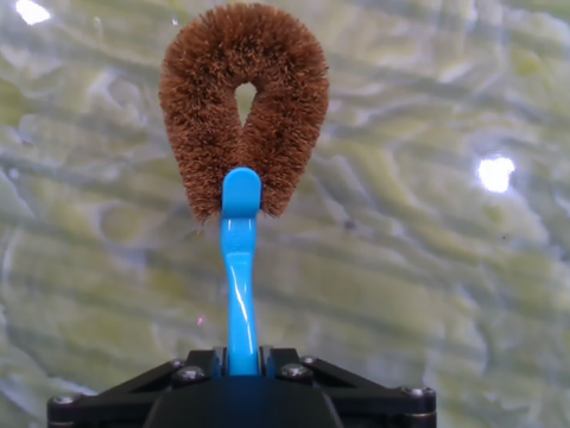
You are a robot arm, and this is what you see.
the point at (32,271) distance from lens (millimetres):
370
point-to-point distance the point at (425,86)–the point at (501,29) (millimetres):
54
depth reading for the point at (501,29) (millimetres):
335
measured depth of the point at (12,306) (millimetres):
375
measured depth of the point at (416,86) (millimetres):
342
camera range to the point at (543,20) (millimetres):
333
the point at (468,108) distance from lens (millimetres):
343
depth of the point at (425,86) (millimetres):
342
